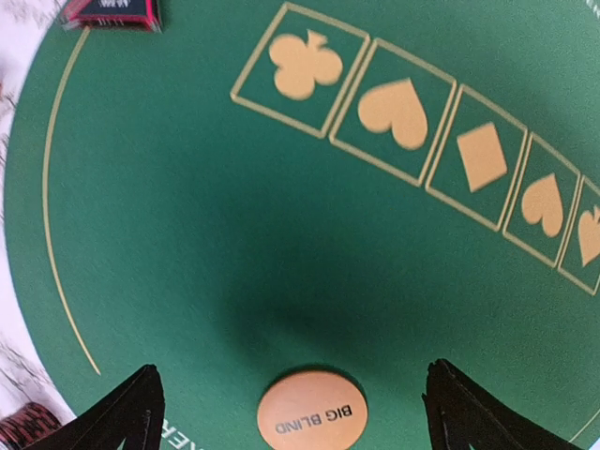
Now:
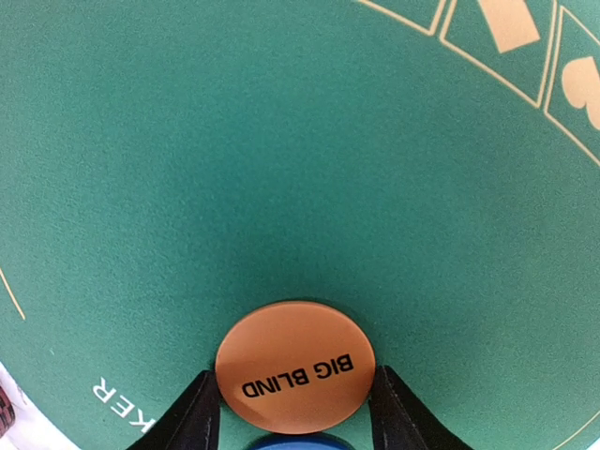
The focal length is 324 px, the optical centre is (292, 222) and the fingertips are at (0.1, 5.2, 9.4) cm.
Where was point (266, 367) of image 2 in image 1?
[292, 414]
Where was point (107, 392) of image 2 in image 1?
[167, 429]
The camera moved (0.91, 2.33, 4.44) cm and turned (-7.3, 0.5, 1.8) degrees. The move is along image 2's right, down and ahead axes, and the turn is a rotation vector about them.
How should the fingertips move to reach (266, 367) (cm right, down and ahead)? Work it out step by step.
In image 1: (292, 414)
Lens distortion: too large to triangulate
Estimated depth ≈ 8.9 cm
Right of the camera ≈ -0.8 cm
Down from the camera ≈ 4.3 cm
Offset = (right, down, depth) − fingertips = (-0.8, 4.3, 8.9) − (0.1, 5.2, 9.4) = (-0.9, -0.9, -0.5) cm
Would closing now pinch that exact spot? maybe
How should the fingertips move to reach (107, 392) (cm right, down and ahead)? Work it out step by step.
In image 1: (167, 429)
Lens distortion: too large to triangulate
Estimated depth ≈ 9.5 cm
Right of the camera ≈ -6.8 cm
Down from the camera ≈ 6.3 cm
Offset = (right, down, depth) − fingertips = (-6.8, 6.3, 9.5) − (0.1, 5.2, 9.4) = (-6.9, 1.1, 0.1) cm
Would closing now pinch that exact spot? no
